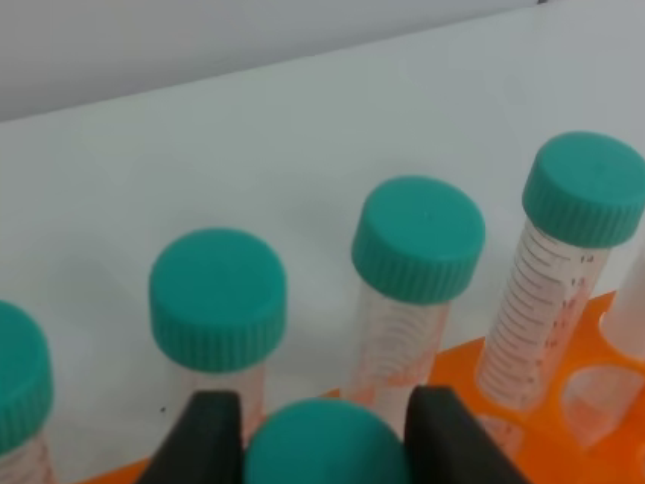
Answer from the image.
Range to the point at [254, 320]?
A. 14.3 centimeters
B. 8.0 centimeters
A
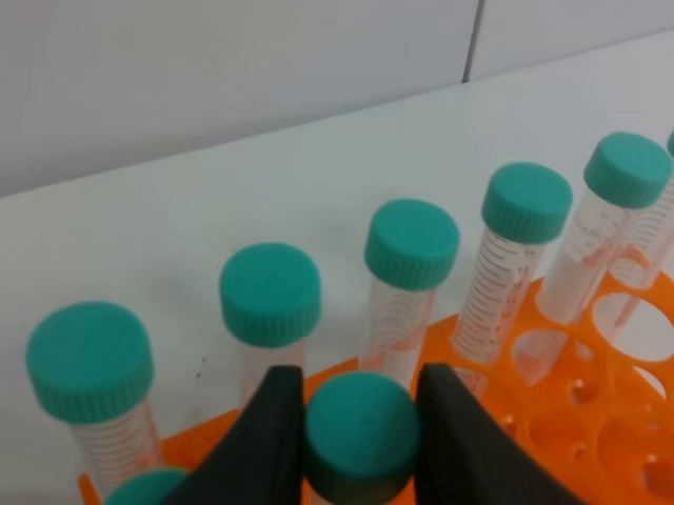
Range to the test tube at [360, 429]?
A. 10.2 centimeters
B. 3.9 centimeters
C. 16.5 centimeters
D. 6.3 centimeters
A
